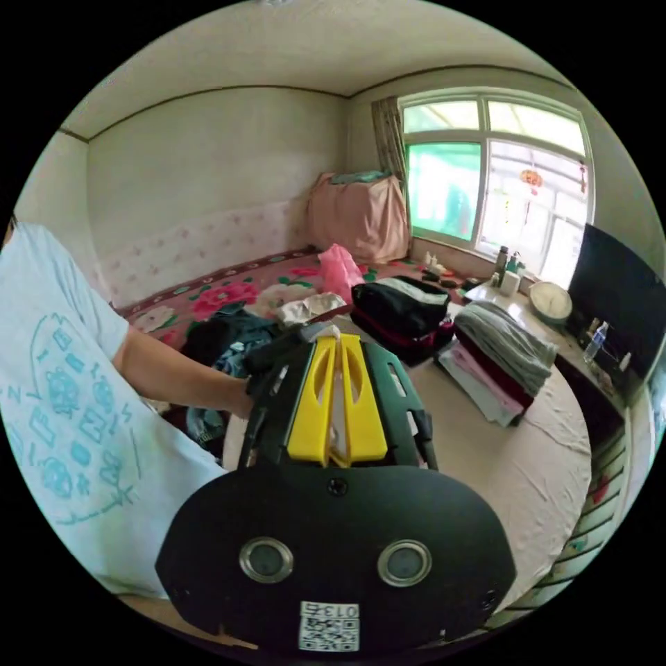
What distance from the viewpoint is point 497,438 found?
482mm

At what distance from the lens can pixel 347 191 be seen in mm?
1898

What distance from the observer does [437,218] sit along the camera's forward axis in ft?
5.859

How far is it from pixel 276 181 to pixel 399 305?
2.577 m

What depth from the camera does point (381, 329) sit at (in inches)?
34.46

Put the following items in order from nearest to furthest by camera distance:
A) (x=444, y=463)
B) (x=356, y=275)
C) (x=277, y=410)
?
(x=277, y=410)
(x=444, y=463)
(x=356, y=275)

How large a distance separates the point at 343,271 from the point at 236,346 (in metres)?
0.795

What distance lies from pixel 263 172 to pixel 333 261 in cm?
205.1

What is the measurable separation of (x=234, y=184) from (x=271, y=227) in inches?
32.63

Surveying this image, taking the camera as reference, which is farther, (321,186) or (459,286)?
(321,186)

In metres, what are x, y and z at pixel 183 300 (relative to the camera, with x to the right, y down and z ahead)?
(-1.819, -0.444, 1.902)

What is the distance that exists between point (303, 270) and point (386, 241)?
0.988 meters

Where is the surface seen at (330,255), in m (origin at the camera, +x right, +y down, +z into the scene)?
(-0.027, -0.548, 1.234)

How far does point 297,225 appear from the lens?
255.7cm

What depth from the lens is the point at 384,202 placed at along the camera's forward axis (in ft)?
5.890

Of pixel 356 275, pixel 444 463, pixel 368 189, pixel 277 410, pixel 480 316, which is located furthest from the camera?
pixel 368 189

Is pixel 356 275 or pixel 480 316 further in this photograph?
pixel 356 275

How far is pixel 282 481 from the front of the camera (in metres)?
0.045

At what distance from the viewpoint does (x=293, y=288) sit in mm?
1661

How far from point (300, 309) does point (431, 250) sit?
5.426 feet

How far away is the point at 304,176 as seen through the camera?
216.0 cm

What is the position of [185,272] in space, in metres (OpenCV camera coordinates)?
(-2.151, -0.932, 2.231)

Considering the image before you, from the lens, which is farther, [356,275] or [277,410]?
[356,275]
